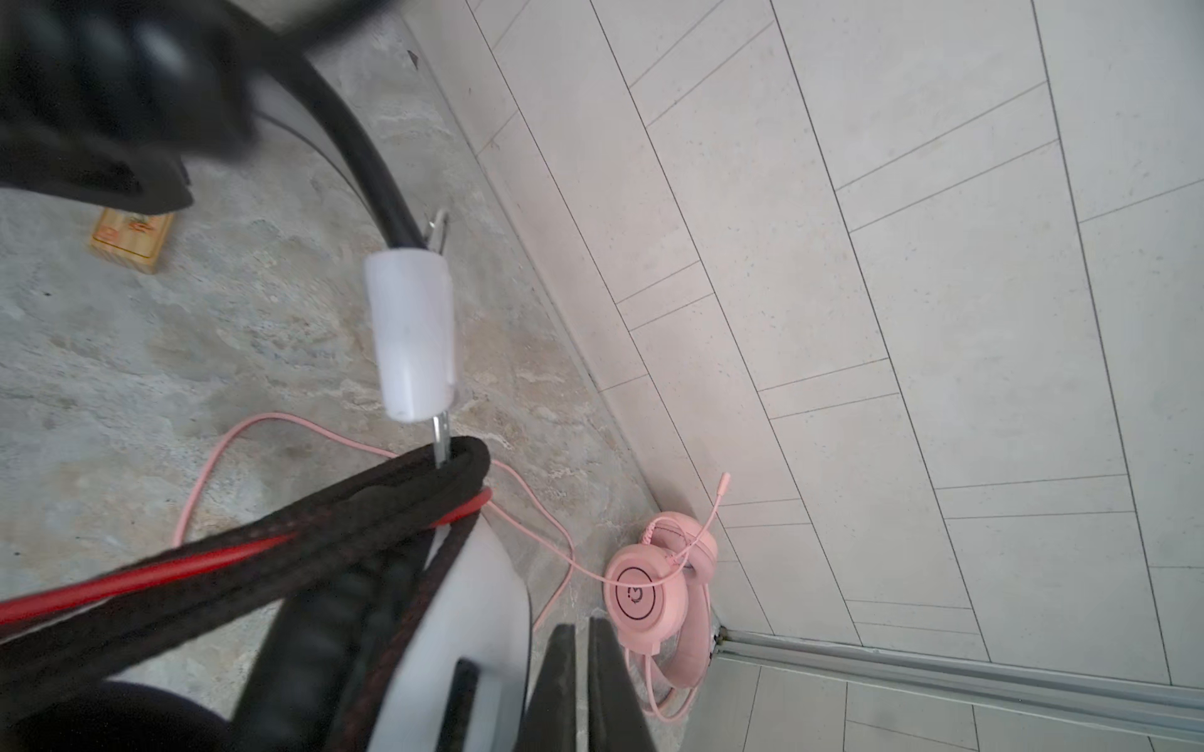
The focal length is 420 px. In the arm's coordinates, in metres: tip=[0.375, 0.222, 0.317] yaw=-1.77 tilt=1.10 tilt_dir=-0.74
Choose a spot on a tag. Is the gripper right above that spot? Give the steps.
Tag: at (411, 326)
Where the gripper would land: (510, 640)
Offset right in the picture ≈ -0.043 m
Offset up in the picture ≈ 0.064 m
Picture right, in the arm's axes = (cos(yaw), sin(yaw)) = (cos(-1.77), sin(-1.77)) = (-0.198, -0.980)
Picture up, in the arm's axes = (-sin(yaw), cos(yaw)) = (0.980, -0.198)
Move = offset right × picture right + offset up × picture up = -0.043 × (-0.198, -0.980) + 0.064 × (0.980, -0.198) = (0.071, 0.029) m
Goal = tip + move = (0.375, 0.222) + (0.071, 0.029) = (0.446, 0.251) m
Length of the move = √(0.071² + 0.029²) = 0.077 m
Lined up (within 0.02 m)? 0.077 ≥ 0.02, so no
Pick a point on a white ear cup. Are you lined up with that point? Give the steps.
White ear cup: at (648, 595)
Where the gripper would land: (510, 640)
Offset right in the picture ≈ 0.345 m
Offset up in the picture ≈ 0.011 m
Picture right, in the arm's axes = (cos(yaw), sin(yaw)) = (cos(-1.77), sin(-1.77)) = (-0.198, -0.980)
Picture up, in the arm's axes = (-sin(yaw), cos(yaw)) = (0.980, -0.198)
Move = offset right × picture right + offset up × picture up = 0.345 × (-0.198, -0.980) + 0.011 × (0.980, -0.198) = (-0.058, -0.340) m
Goal = tip + move = (0.375, 0.222) + (-0.058, -0.340) = (0.317, -0.118) m
Length of the move = √((-0.058)² + (-0.340)²) = 0.345 m
Lined up (within 0.02 m)? 0.345 ≥ 0.02, so no
